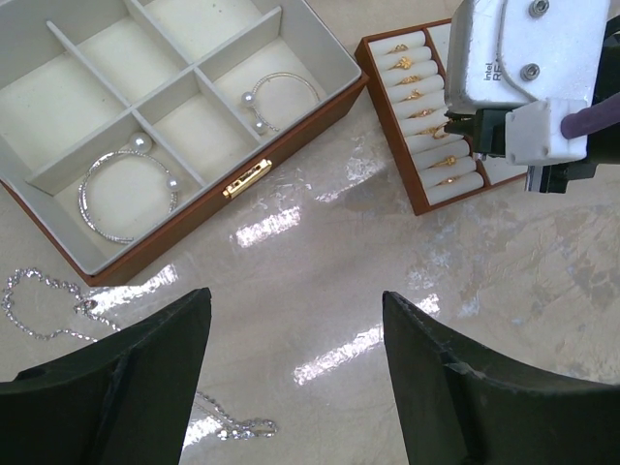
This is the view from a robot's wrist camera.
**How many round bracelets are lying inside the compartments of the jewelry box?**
Two

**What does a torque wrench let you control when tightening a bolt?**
How much twisting force is applied

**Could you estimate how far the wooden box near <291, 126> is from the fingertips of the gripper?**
14.0 centimetres.

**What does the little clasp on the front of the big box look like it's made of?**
It looks like gold-colored metal.

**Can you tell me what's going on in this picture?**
A robot gripper reaches toward a small tray of gold-colored rings on a shiny tabletop, next to a compartmented box with bracelets and some silvery chain jewelry.

